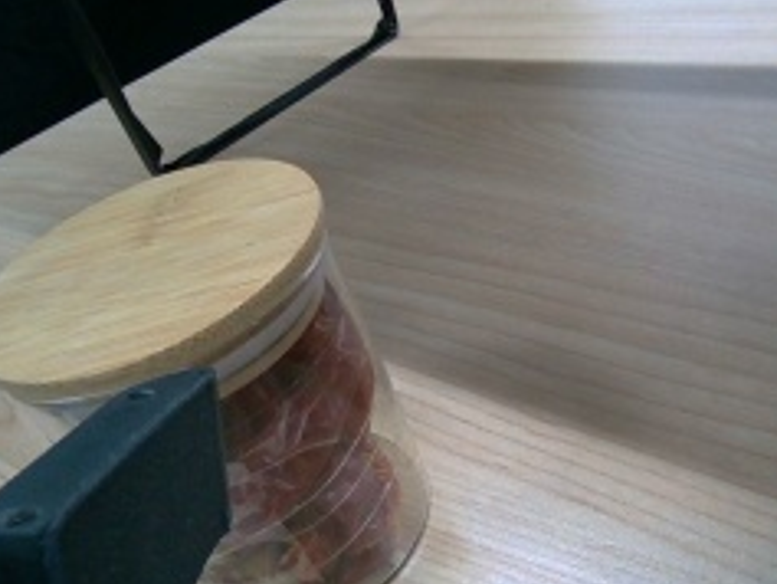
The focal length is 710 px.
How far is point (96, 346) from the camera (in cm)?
11.2
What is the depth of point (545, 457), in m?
0.182
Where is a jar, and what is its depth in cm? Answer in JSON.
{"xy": [181, 280], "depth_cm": 12.1}
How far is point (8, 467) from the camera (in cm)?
23.1
